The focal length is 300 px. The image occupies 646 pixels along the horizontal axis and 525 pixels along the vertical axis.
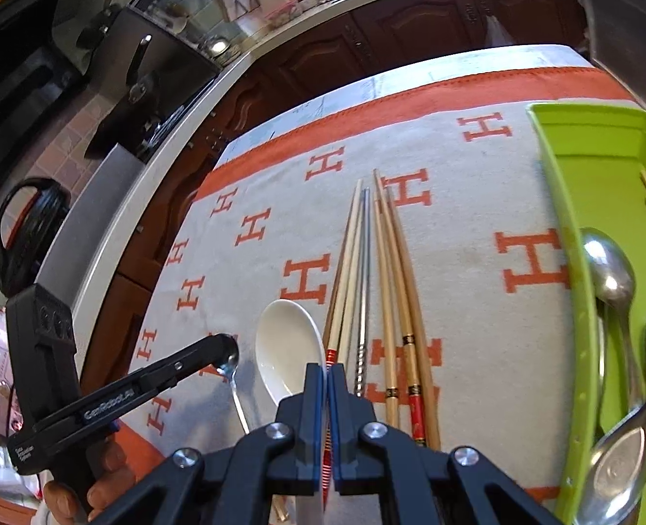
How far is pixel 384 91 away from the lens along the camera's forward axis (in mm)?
361

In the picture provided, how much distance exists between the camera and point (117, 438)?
0.29 meters

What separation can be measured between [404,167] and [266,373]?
8.21 inches

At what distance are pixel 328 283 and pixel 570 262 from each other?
0.17 metres

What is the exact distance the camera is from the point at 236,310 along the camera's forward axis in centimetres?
27.2

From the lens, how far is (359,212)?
0.818ft

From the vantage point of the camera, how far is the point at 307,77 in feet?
2.84

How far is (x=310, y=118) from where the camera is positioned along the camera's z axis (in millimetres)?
429

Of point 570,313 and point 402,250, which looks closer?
point 570,313

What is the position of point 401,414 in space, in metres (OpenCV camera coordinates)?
(0.045, 0.085, 0.148)

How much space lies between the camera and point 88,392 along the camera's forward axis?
34.0 centimetres

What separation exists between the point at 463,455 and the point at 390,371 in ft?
0.34

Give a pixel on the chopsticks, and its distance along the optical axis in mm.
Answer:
(387, 316), 183 mm

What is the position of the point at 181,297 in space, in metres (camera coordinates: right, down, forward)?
(-0.182, 0.042, 0.348)

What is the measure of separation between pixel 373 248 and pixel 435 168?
0.304 ft

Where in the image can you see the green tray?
[565, 232]

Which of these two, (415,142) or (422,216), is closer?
(422,216)

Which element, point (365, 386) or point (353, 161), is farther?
point (353, 161)

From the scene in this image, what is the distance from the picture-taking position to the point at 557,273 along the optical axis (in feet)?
0.45
